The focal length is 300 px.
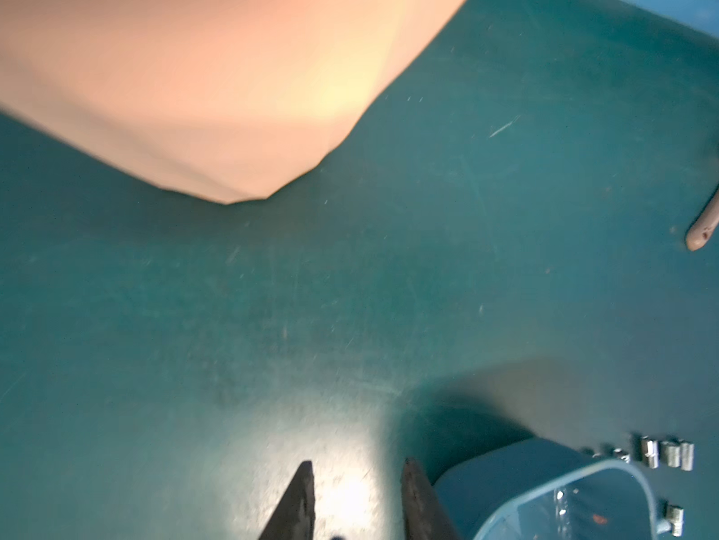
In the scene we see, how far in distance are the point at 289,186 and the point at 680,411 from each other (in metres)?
0.44

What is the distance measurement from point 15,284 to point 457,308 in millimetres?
272

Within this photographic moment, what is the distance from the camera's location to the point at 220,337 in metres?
0.19

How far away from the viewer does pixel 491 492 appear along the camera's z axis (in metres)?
0.18

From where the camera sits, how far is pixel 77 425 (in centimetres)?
16.7

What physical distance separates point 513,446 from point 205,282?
25.2 cm

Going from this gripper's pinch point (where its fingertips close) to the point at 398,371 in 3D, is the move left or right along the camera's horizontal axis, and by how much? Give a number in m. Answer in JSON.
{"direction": "right", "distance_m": 0.029}

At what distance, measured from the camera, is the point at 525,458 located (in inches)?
8.34

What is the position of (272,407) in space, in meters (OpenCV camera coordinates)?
(-0.057, 0.085, 0.195)

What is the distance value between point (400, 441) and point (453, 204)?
17.1 cm

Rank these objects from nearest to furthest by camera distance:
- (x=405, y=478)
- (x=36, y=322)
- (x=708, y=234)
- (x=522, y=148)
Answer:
(x=405, y=478) → (x=36, y=322) → (x=522, y=148) → (x=708, y=234)

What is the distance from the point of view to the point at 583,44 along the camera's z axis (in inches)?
10.74

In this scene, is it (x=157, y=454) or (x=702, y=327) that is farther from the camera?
(x=702, y=327)

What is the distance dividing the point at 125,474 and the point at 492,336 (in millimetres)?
262

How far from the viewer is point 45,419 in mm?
163

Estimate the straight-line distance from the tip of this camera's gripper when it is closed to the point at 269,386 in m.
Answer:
0.12

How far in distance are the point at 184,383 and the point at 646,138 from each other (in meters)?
0.44

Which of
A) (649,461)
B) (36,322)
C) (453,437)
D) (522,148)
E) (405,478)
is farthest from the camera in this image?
(649,461)

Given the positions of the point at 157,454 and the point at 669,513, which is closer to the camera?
the point at 157,454

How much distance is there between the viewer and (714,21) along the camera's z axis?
316mm

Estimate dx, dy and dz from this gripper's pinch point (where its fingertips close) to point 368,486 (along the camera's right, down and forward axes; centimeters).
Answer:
(0.6, 9.2, 11.9)

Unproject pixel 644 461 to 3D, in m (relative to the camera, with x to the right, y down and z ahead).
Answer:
(0.281, 0.176, 0.290)

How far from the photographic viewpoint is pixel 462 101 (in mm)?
237

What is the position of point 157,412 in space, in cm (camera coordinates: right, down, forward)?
(-12.1, 8.0, 17.8)

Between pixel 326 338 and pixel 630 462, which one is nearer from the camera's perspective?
pixel 326 338

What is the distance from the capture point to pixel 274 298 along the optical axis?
19.6 centimetres

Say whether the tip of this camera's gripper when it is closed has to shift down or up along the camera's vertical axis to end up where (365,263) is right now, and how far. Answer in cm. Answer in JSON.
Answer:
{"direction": "up", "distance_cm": 5.7}
